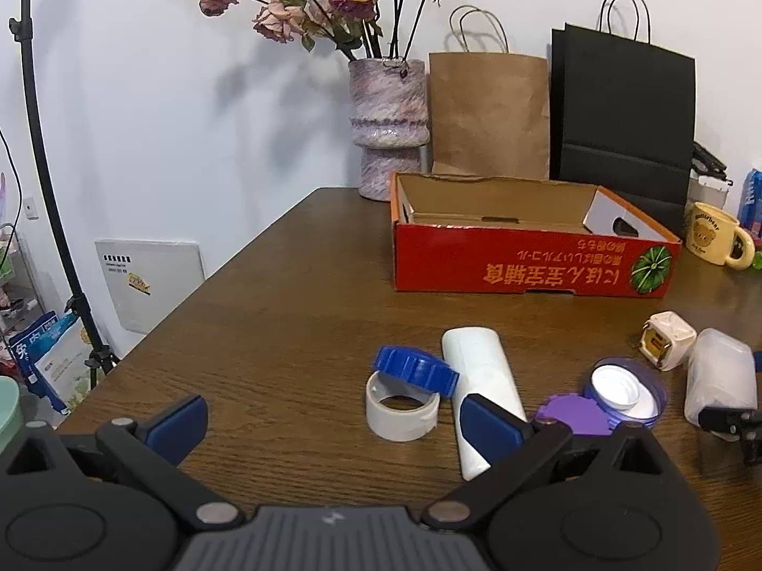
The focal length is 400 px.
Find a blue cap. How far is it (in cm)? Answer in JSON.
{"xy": [414, 367], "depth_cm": 22.2}
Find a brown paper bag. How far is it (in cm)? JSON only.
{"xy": [488, 110], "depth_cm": 56.2}
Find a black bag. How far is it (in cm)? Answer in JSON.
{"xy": [621, 115], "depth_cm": 44.7}
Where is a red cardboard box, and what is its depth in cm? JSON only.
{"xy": [533, 275], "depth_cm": 35.1}
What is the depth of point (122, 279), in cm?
110.5
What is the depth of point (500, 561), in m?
0.045
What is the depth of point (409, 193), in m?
0.549
